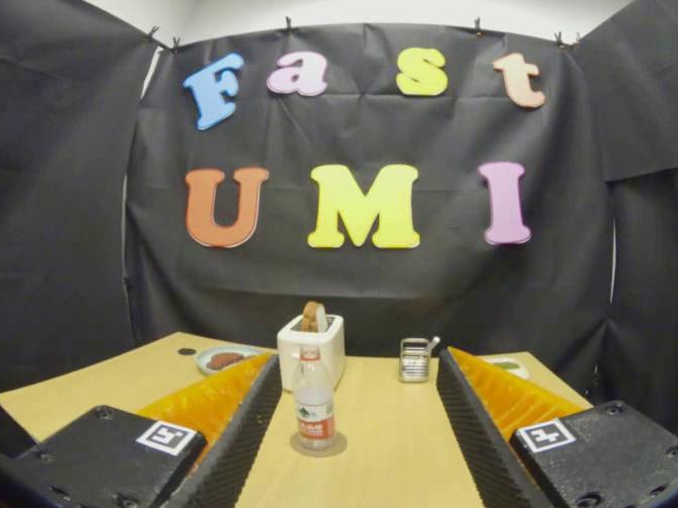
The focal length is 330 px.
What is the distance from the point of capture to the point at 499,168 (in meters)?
0.972

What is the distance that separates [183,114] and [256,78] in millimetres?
382

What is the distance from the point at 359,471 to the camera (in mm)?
420

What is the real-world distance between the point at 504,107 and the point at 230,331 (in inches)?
53.32

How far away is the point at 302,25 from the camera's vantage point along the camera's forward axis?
1159 millimetres

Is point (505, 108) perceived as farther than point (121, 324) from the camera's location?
No

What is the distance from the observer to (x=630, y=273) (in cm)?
76.8

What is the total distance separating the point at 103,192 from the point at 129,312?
1.872 ft

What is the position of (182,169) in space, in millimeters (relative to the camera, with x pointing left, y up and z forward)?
(653, 388, 1233)

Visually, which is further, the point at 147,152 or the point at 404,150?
the point at 147,152

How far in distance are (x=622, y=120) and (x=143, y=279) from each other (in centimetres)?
194.7

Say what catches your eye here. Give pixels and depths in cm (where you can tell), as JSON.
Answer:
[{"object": "small metal cup", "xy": [415, 359], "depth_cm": 76.1}, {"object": "wooden table", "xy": [388, 471], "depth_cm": 41.5}, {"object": "white toaster", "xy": [334, 347], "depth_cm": 74.7}, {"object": "plate", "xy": [226, 358]}, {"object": "clear plastic bottle", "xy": [313, 410]}]

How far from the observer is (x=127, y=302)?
1175 millimetres

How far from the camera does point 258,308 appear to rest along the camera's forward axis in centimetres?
109.6

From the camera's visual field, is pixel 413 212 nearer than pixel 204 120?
Yes

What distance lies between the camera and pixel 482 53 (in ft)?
3.343

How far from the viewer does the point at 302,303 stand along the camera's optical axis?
1.067 meters

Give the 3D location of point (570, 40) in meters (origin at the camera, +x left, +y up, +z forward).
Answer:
(-1.080, 1.130, 0.946)
